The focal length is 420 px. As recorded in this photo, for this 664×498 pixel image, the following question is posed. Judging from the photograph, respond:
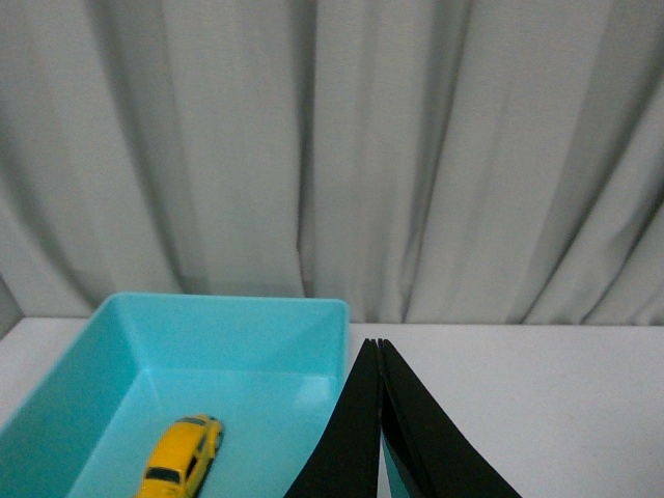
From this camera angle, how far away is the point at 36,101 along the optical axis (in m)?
0.362

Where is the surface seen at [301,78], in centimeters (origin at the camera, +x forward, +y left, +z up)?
(35.0, 2.6, 15.0)

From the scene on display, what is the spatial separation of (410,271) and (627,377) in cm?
27.5

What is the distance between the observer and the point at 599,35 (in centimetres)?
31.7

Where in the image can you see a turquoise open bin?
(208, 323)

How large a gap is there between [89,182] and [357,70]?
0.901 feet

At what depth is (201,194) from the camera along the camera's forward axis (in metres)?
0.410

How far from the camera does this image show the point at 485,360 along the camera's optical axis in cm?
48.7

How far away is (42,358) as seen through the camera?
18.96 inches

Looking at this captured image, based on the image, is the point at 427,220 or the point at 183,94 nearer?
the point at 183,94

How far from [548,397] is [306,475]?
0.470 meters

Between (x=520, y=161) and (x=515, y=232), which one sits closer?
(x=520, y=161)

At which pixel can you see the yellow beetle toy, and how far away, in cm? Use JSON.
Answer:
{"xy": [184, 458], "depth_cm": 33.5}

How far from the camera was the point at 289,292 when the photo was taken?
1.590 feet

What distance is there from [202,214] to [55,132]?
14.9 cm

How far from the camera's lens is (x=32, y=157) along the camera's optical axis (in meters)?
0.398

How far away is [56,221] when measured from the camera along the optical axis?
1.453 ft

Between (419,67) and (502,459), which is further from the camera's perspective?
(502,459)

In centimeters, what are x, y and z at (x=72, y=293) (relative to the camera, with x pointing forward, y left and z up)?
(50.0, 31.6, -4.6)
